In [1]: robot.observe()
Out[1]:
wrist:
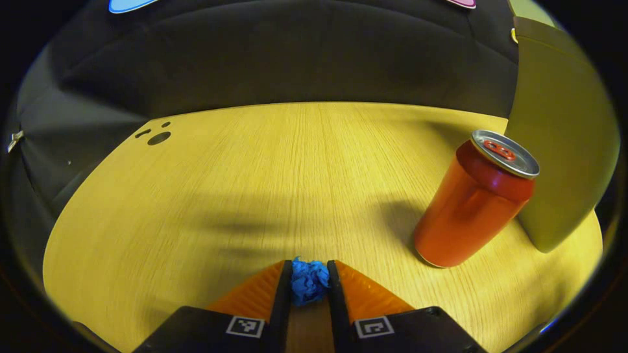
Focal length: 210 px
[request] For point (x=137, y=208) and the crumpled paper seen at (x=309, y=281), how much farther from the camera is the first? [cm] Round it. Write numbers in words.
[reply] six centimetres
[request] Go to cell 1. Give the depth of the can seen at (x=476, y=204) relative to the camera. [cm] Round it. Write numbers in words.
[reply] nine centimetres
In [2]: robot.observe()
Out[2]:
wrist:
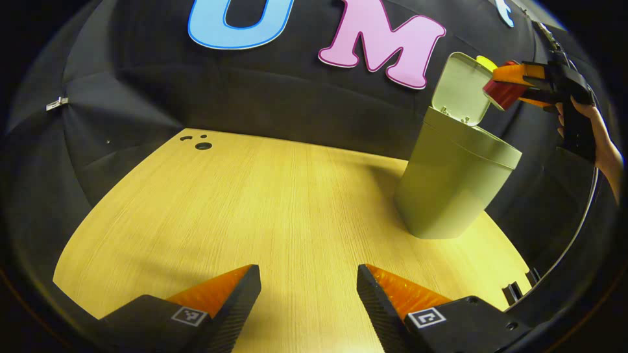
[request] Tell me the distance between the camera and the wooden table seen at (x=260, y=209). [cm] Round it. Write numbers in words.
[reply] forty centimetres
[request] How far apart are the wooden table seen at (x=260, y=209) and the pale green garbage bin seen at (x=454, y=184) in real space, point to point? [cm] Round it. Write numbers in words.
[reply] thirty-eight centimetres
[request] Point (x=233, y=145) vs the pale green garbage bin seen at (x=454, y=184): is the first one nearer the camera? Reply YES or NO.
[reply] NO
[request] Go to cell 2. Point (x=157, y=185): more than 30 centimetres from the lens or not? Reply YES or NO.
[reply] YES
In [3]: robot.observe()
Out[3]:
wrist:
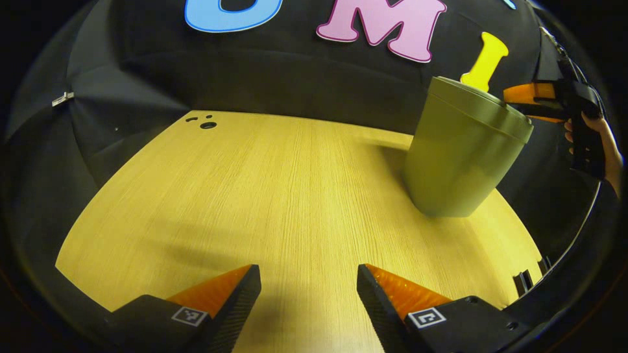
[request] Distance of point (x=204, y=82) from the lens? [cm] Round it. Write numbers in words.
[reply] fifty-three centimetres
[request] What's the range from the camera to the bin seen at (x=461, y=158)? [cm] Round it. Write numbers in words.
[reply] twenty-nine centimetres
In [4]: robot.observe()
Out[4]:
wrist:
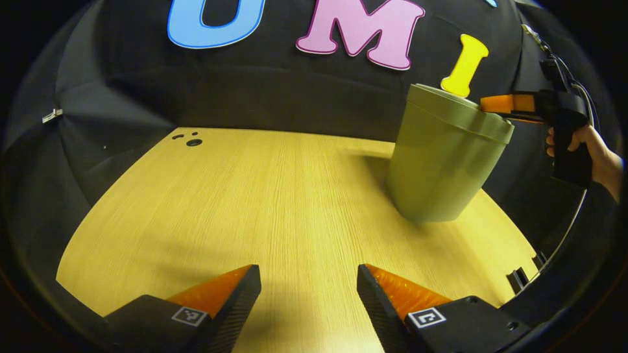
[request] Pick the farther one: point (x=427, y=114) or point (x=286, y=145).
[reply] point (x=286, y=145)
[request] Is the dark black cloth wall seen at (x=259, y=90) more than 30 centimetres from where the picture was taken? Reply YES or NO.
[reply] YES
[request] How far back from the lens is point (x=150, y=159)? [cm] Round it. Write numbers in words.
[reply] forty-seven centimetres
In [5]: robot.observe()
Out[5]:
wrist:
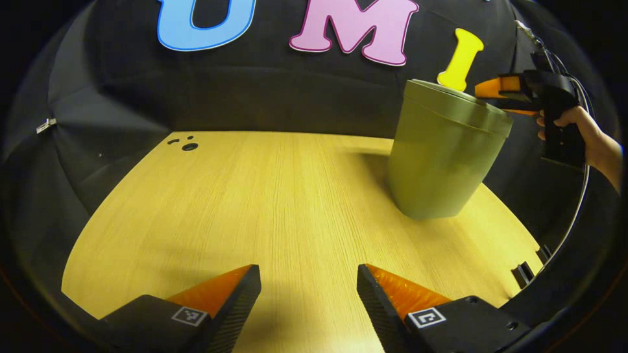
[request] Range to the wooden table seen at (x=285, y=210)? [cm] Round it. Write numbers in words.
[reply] thirty-nine centimetres
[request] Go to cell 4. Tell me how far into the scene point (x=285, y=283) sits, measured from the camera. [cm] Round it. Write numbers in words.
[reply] twenty-six centimetres
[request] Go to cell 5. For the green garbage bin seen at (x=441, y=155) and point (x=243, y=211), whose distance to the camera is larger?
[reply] point (x=243, y=211)
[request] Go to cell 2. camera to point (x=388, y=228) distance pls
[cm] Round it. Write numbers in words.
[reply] forty-three centimetres
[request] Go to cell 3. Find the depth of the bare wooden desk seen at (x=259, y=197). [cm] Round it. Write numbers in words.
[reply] thirty-seven centimetres
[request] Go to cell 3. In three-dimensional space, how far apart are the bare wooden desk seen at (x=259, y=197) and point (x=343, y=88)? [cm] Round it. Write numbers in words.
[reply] forty-five centimetres
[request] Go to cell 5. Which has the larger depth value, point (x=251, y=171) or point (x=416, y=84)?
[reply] point (x=251, y=171)
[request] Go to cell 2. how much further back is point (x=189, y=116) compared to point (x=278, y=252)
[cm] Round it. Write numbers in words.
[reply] twenty-six centimetres
